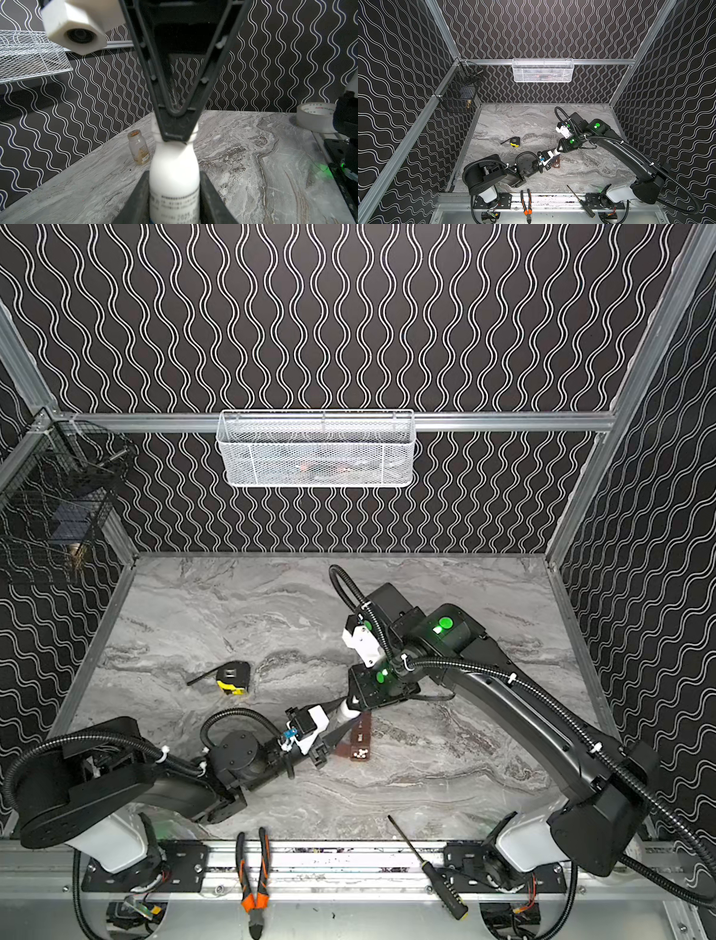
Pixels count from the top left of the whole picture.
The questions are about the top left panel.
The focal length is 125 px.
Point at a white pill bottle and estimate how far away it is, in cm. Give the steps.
Position in the image: (174, 174)
Opposite edges: (149, 169), (199, 170)
Size in the image = √((199 − 149)² + (170 − 169)²) = 50 px
True size ≈ 3.1 cm
Distance from the camera = focal length × true size ÷ size in the image = 125 × 3.1 ÷ 50 = 7.8 cm
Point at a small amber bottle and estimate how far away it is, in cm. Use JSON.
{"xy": [138, 147], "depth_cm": 37.1}
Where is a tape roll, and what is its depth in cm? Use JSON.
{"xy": [314, 117], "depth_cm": 34.2}
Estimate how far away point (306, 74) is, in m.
0.432
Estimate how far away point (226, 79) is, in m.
0.587
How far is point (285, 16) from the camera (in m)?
0.402
